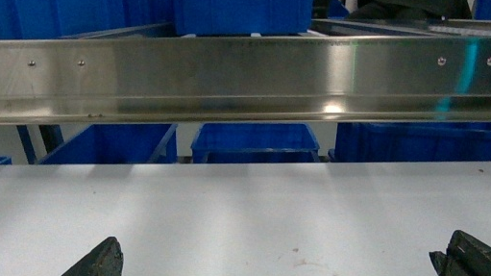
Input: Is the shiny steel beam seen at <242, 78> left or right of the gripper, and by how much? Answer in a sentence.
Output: Lining my fingers up with the shiny steel beam seen at <242, 78> takes a sideways move of 1.6 cm left.
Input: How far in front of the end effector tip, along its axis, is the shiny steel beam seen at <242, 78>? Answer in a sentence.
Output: To be level with the shiny steel beam seen at <242, 78>, the gripper must still advance 36.2 cm.
